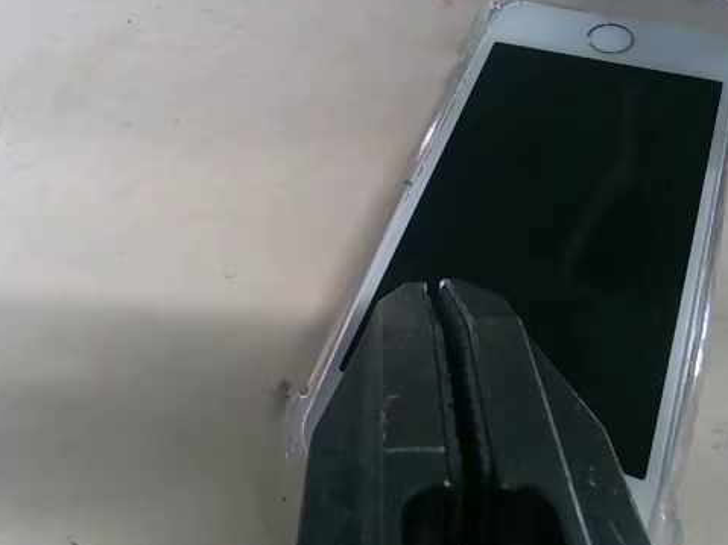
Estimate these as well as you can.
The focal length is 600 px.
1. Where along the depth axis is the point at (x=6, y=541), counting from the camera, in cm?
9.8 centimetres from the camera.
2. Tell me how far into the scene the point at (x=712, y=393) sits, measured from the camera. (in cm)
Roughly 10.4 centimetres.
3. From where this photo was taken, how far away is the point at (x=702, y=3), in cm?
15.8 centimetres from the camera.
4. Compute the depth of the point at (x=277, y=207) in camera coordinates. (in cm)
Roughly 13.2 centimetres from the viewpoint.
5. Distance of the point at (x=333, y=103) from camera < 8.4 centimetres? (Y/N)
N
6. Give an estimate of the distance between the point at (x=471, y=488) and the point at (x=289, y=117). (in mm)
About 108 millimetres.
